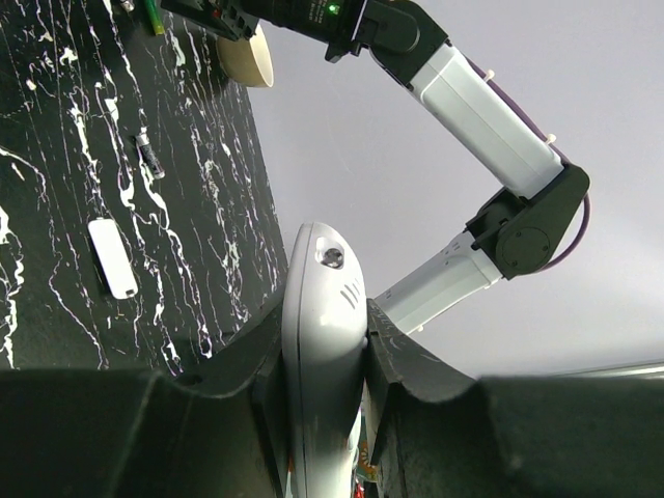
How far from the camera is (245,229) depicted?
59.6cm

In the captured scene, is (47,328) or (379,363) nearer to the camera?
(379,363)

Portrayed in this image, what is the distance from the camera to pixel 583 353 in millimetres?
825

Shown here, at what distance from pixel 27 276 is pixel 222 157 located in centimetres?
36.0

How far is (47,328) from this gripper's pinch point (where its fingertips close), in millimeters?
194

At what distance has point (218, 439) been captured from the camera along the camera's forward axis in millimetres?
52

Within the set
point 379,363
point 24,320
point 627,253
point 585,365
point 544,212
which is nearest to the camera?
point 379,363

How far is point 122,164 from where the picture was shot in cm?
34.0

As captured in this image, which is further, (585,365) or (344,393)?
(585,365)

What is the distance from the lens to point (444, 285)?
0.48 metres

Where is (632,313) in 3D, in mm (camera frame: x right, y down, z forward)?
(595, 121, 796)

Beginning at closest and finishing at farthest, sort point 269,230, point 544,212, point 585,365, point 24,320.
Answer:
point 24,320 → point 544,212 → point 269,230 → point 585,365

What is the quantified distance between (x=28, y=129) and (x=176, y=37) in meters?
0.30

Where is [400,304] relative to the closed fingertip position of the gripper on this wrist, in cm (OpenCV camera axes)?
(8.5, 4.4, 34.7)

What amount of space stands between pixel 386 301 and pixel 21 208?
0.38 meters

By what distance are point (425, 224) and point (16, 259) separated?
69.1 cm

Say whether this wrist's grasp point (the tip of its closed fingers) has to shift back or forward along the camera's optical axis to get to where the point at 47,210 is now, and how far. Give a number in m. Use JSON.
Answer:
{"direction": "forward", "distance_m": 0.106}

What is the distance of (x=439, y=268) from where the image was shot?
48.3 cm

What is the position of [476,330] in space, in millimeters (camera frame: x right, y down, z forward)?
(299, 162, 842)

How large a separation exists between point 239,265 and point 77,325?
0.29m

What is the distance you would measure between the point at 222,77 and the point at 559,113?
0.60m

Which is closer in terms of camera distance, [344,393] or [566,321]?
[344,393]

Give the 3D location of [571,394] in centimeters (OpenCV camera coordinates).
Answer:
(1.9, 1.2, 3.3)

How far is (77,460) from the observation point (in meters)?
0.03

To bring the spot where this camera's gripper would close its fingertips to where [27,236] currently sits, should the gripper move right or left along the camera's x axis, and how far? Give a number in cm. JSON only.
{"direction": "left", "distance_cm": 18.0}

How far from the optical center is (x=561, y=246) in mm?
786

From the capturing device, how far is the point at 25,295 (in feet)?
0.75
